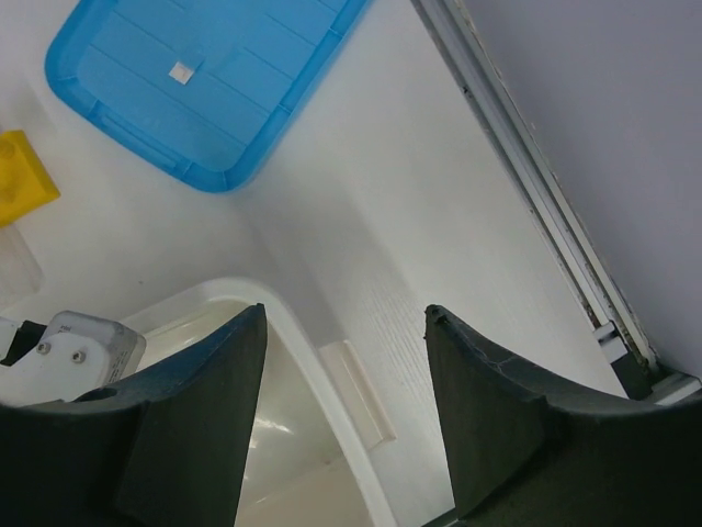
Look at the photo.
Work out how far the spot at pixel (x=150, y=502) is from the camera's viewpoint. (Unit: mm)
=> Its depth is about 67 mm.
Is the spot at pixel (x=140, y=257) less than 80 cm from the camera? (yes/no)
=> yes
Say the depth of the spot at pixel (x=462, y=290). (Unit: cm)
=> It's about 44.7 cm away.
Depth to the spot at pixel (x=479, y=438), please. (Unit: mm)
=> About 89 mm from the camera.
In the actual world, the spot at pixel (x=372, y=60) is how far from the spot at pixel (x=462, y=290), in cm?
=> roughly 25.8 cm
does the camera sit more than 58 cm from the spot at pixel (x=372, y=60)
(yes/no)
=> no
